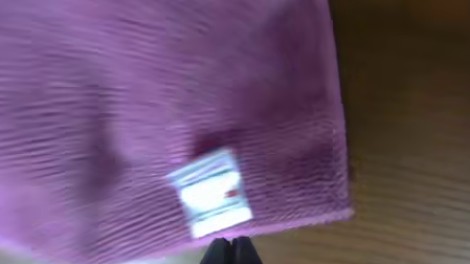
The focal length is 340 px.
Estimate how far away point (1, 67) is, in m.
0.111
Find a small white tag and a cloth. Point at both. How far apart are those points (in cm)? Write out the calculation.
Small white tag: pixel (205, 181), depth ≈ 12.0 cm
Cloth: pixel (96, 64), depth ≈ 11.1 cm
Difference in the image plane ≈ 5.3 cm
Depth difference = 12.0 − 11.1 = 0.9 cm
Straight-line distance = √(difference in the image plane² + depth difference²) = √(5.3² + 0.9²) = 5.4 cm
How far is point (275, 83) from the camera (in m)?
0.113
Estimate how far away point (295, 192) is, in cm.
12.2
